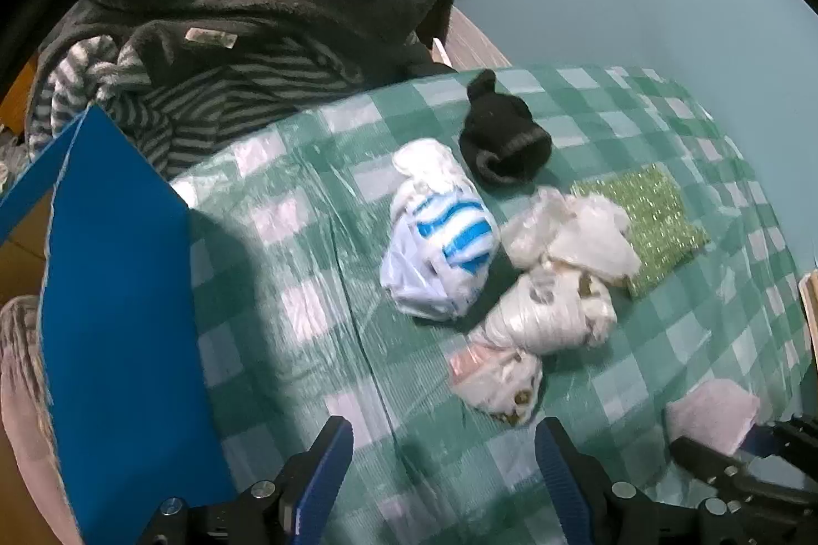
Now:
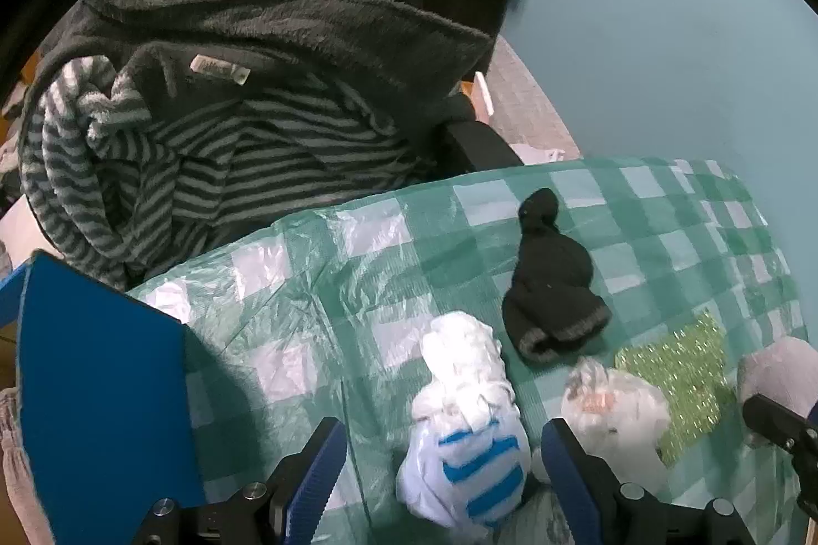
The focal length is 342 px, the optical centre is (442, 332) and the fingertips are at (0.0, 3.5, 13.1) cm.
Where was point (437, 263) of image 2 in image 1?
[405, 130]
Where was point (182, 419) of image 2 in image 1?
[184, 283]
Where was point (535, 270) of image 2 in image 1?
[480, 112]
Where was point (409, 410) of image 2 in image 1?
[389, 225]
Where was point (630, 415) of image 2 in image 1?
[588, 206]
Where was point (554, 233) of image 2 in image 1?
[494, 93]
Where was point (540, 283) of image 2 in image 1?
[484, 115]
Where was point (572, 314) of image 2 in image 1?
[514, 131]
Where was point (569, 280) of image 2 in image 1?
[508, 112]
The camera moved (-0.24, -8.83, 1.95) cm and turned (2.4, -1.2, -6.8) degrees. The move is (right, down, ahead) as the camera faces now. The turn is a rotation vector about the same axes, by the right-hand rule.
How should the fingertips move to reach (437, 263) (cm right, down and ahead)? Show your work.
In image 1: (405, 130)
Lens distortion: too large to triangulate
Estimated depth ≈ 18.0 cm
Right of the camera = (x - centre x) × depth / focal length = (437 - 442) × 18.0 / 342 = -0.3 cm
Down from the camera = (y - centre y) × depth / focal length = (263 - 332) × 18.0 / 342 = -3.6 cm
From the fingertips = (right, down, depth) - fingertips = (-0.3, -3.6, 18.0) - (0.0, 3.5, 13.1) = (-0.3, -7.1, 4.9) cm
Between the fingers? no
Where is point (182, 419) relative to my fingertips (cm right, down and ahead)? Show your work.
In image 1: (184, 283)
Lens distortion: too large to triangulate
Estimated depth ≈ 13.8 cm
Right of the camera ≈ -13.7 cm
Down from the camera ≈ 4.6 cm
From the fingertips = (right, down, depth) - fingertips = (-13.7, 4.6, 13.8) - (0.0, 3.5, 13.1) = (-13.7, 1.1, 0.7) cm
Between the fingers? no
